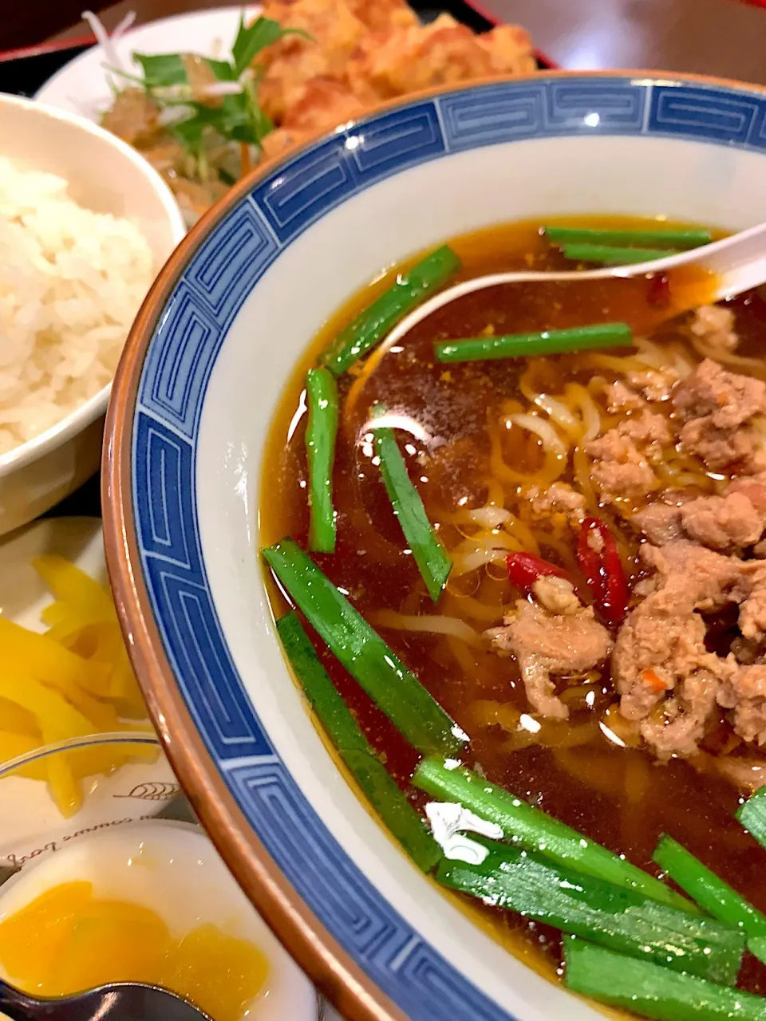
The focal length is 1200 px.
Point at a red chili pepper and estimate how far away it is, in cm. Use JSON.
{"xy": [602, 569], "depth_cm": 28.4}
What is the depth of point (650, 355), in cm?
32.2
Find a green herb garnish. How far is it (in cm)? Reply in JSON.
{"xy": [215, 95], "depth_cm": 40.0}
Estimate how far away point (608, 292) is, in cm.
33.2
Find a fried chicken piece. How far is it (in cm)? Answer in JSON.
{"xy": [434, 57], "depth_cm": 37.9}
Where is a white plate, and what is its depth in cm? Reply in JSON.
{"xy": [141, 39], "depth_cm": 42.2}
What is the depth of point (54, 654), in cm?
28.3
